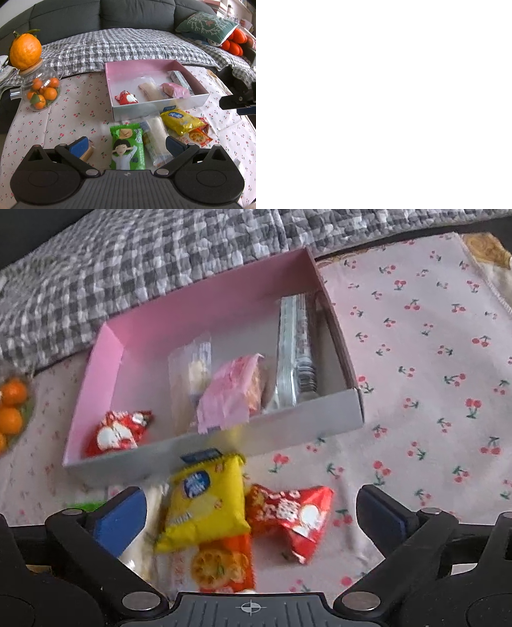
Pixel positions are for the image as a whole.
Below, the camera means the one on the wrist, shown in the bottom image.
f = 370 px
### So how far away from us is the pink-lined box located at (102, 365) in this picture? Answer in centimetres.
Close to 38.4 cm.

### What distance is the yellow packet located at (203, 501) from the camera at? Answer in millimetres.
It's about 238 mm away.

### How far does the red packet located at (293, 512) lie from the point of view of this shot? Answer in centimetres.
I'd say 22.2 cm.

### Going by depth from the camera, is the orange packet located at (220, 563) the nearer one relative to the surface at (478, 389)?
yep

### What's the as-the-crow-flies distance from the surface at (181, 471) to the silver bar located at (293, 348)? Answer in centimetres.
Around 13.1 cm, point to point.

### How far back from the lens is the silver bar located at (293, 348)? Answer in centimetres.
Close to 29.5 cm.

